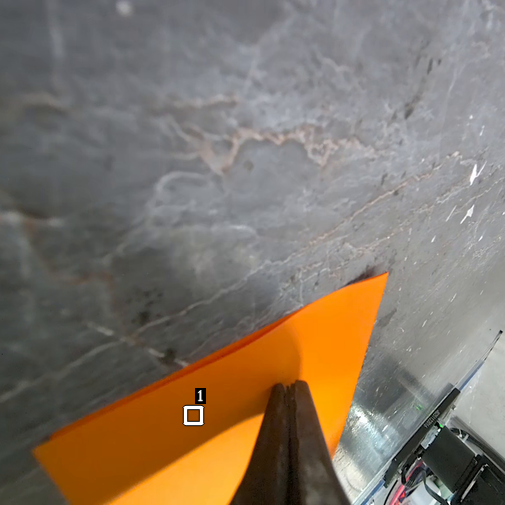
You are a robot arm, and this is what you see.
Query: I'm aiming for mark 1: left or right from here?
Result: left
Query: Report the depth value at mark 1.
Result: 7.1 centimetres
